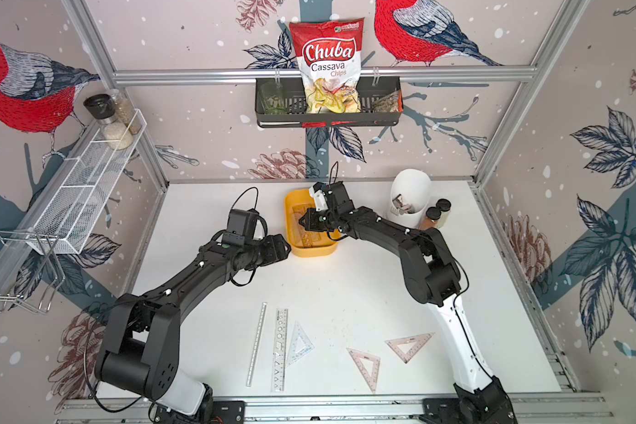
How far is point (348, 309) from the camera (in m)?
0.911
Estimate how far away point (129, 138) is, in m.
0.872
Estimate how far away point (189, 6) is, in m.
0.826
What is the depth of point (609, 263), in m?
0.750
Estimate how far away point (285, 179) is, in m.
1.286
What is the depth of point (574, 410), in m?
0.754
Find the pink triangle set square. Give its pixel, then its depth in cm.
(371, 377), 80.2 cm
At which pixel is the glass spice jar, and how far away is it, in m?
(124, 106), 0.861 m
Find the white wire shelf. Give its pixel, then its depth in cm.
(88, 185), 79.0 cm
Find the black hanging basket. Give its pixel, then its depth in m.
(280, 100), 0.917 m
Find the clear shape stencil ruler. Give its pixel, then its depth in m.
(280, 343), 0.856 m
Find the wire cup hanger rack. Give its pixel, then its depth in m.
(22, 270), 0.674 m
